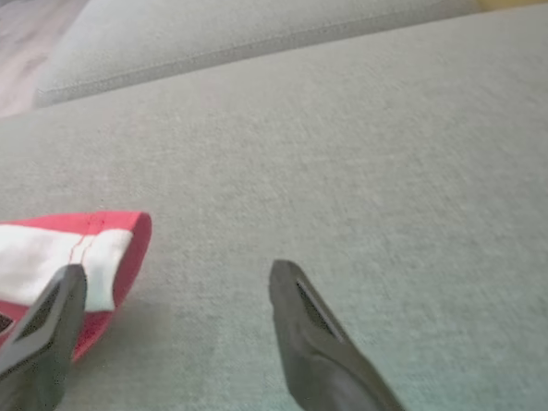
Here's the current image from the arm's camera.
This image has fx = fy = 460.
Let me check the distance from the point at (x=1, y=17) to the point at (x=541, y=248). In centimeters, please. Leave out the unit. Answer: 345
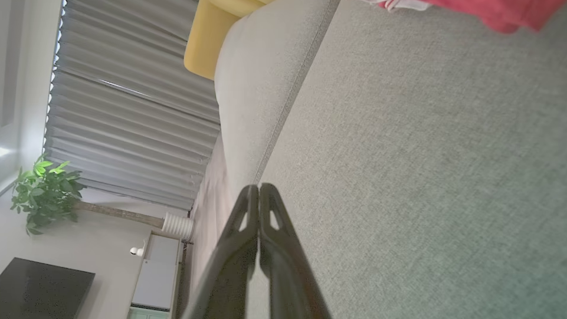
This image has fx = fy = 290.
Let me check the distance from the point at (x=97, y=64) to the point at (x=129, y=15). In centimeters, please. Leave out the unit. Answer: 67
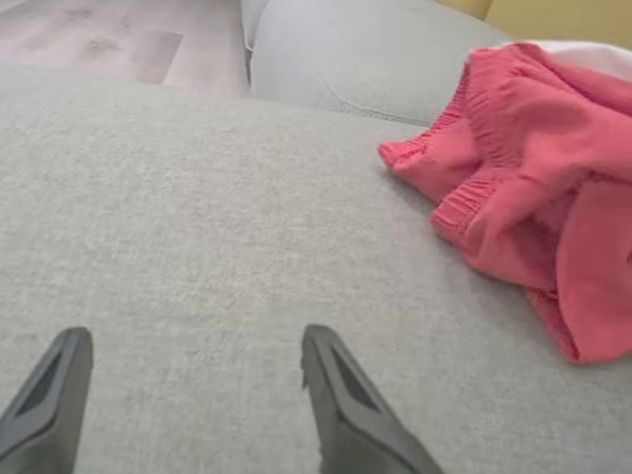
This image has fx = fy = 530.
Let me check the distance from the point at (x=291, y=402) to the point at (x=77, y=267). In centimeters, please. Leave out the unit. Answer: 10
